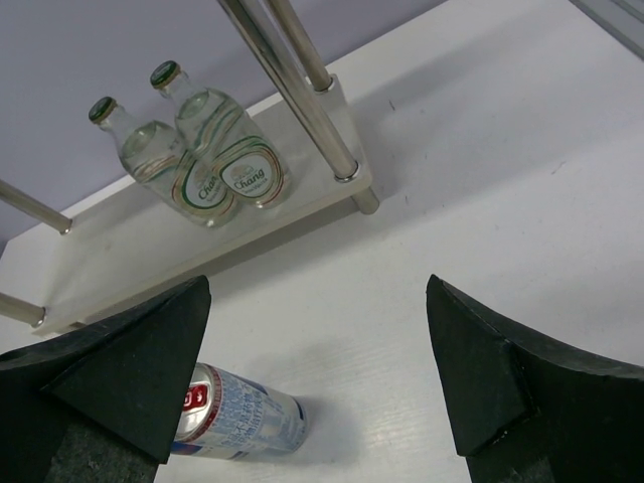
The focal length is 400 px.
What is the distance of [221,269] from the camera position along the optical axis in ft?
1.68

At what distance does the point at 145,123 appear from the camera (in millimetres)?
370

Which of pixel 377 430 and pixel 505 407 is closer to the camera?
pixel 505 407

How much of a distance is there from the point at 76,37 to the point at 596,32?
2.209 ft

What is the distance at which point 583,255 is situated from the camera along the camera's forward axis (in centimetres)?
33.0

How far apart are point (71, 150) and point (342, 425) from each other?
67.4 centimetres

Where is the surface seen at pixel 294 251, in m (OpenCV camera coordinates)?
(-0.043, 0.014, 0.474)

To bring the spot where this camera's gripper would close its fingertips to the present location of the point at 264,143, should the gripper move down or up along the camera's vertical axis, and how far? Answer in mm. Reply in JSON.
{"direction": "up", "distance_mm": 111}

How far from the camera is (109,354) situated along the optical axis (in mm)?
84

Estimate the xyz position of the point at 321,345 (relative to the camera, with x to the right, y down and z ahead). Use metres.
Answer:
(-0.009, 0.107, 0.396)

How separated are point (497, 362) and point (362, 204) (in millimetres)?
361

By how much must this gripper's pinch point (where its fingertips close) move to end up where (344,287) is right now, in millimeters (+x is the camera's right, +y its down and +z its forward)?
(21, 32, 268)

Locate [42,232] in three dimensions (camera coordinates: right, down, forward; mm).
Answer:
(-587, -13, 797)

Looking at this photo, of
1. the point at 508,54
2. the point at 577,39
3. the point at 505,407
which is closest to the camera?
the point at 505,407

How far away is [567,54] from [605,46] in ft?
0.12

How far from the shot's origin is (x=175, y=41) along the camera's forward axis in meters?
0.58

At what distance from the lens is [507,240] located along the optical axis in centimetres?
36.5

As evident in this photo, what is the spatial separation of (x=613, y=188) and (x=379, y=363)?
0.854 ft

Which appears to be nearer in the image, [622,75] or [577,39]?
[622,75]

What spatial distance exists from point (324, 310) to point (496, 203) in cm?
20.4

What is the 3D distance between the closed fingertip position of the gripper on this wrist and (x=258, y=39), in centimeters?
21.3

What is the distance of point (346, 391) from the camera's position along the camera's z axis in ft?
1.19

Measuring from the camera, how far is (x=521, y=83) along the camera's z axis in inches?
17.67

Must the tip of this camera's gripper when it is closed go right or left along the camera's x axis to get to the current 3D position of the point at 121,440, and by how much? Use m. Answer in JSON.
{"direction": "left", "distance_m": 0.042}

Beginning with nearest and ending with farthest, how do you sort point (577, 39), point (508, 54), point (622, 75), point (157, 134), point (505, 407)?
point (505, 407) < point (157, 134) < point (622, 75) < point (577, 39) < point (508, 54)

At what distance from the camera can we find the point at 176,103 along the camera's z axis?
0.34 meters

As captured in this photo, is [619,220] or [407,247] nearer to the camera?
[619,220]
